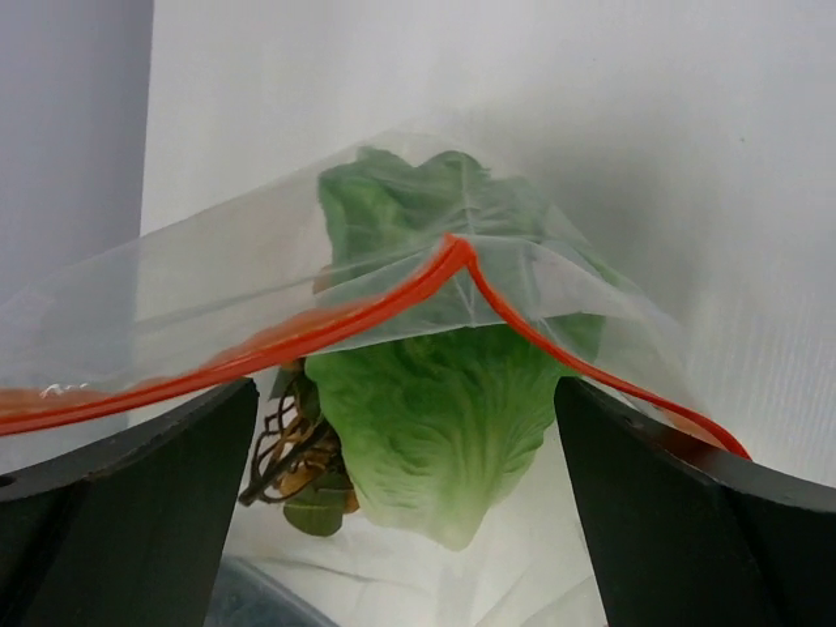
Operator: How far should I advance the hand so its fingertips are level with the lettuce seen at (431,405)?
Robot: ~1.6 centimetres.
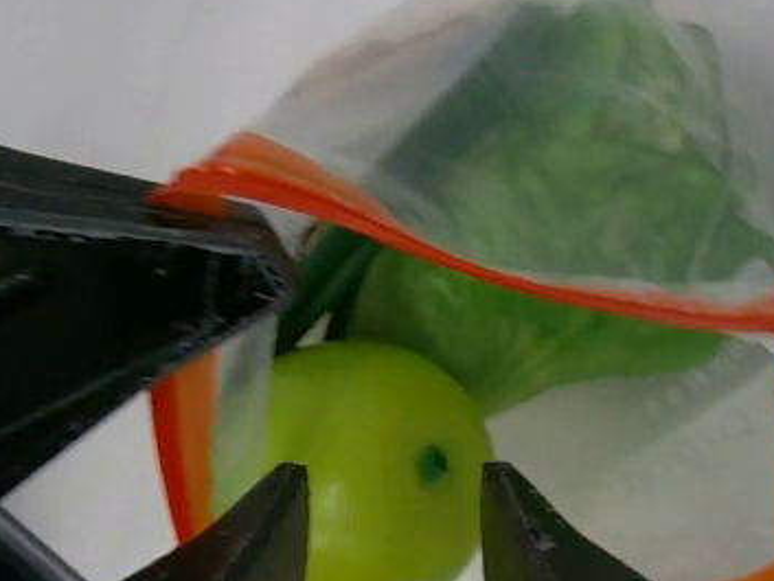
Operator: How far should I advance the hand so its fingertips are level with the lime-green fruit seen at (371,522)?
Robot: ~1.7 centimetres.
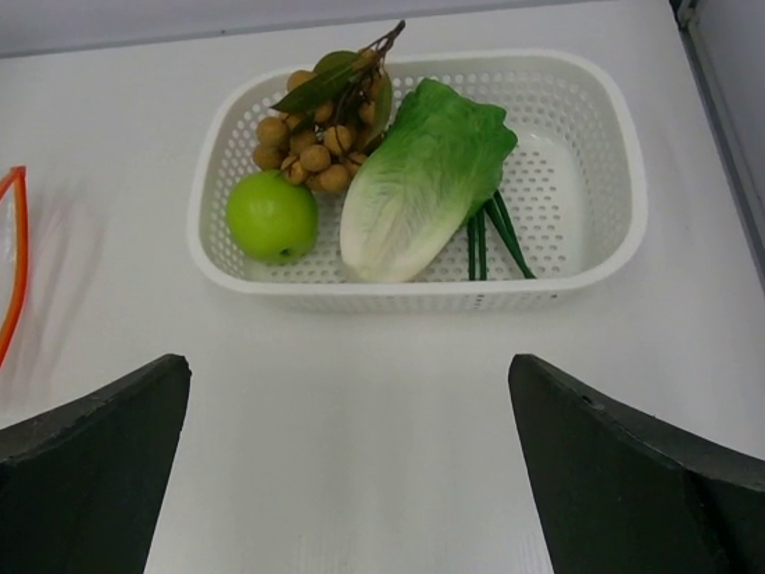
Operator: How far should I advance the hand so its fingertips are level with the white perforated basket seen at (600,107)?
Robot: ~32.9 centimetres.
